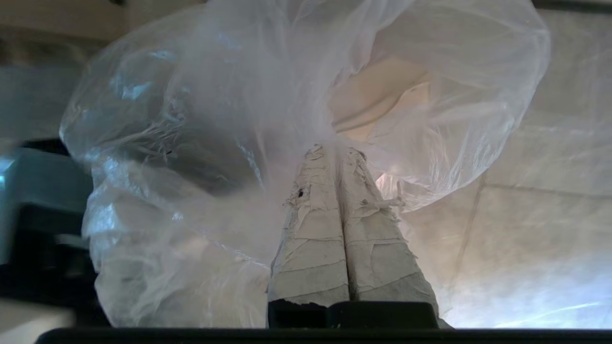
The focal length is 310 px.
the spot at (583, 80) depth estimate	62.3 centimeters
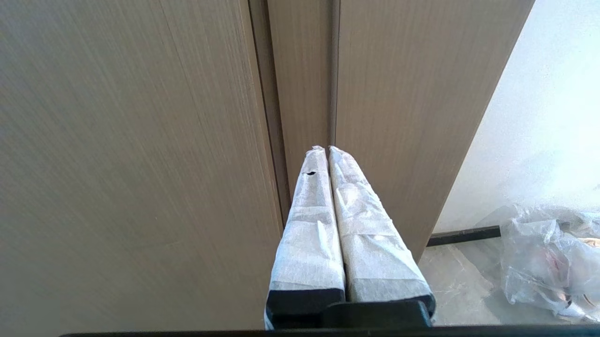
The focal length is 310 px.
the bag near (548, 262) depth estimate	66.7 centimeters
